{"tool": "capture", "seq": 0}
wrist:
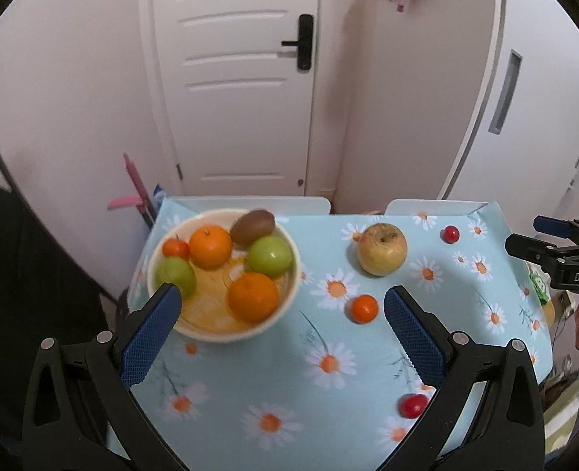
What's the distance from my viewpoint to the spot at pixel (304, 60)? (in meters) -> 0.840m.
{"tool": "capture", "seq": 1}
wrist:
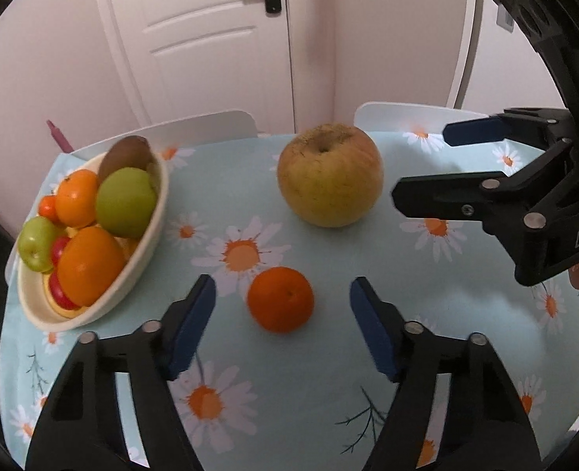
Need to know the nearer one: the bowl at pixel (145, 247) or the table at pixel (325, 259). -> The bowl.
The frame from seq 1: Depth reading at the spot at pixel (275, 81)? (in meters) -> 0.917m.
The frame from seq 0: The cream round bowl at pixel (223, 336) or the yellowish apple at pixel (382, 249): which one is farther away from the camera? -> The yellowish apple.
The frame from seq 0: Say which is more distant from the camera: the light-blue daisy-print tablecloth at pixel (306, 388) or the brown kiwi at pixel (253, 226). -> The brown kiwi.
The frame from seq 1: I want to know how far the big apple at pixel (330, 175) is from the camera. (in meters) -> 0.129m.
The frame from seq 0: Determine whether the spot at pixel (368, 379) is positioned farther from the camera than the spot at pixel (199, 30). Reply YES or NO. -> NO.
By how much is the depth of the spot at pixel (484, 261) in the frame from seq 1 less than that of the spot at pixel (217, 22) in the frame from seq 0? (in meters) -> 0.528m.
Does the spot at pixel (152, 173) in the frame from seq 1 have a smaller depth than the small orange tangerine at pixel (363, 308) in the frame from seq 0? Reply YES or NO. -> YES.
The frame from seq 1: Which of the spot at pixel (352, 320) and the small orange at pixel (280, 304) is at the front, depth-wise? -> The small orange at pixel (280, 304).
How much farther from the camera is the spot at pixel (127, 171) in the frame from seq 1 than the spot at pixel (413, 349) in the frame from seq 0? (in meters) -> 0.063m.
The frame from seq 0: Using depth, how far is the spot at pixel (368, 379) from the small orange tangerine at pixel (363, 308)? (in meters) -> 0.087m.
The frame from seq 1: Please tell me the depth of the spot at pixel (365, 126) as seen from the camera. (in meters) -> 0.233m.
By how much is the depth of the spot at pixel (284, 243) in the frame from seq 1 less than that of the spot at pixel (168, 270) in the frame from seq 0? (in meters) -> 0.081m.
